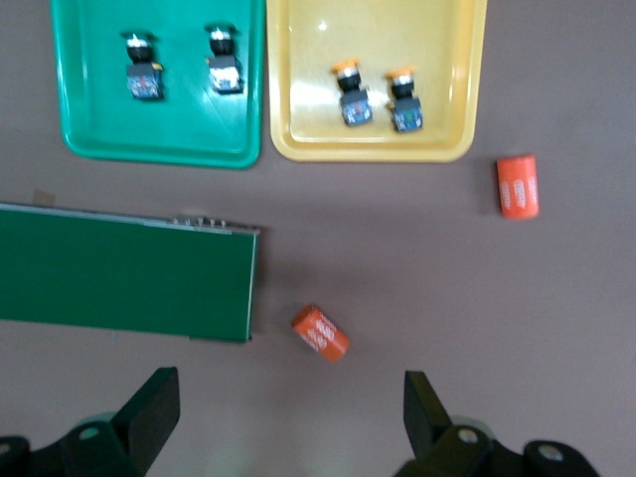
From the camera's point of view, is the point at (163, 232) or the point at (584, 244) farther away?

The point at (584, 244)

depth of the point at (108, 111) relative to the point at (476, 438), how much more

15.9 inches

Distance between the point at (332, 32) and the point at (482, 314) please

18.1 inches

how far away is the point at (482, 314) from the camera in this shot

23.3 inches

Compare the depth of the point at (332, 32) and the point at (218, 397); which is closer to the camera?

The point at (332, 32)

Estimate the distance that separates the point at (476, 438) and the point at (163, 232).

17.7 inches

Tell me the distance between the point at (218, 397) and the point at (108, 111).

17.8 inches

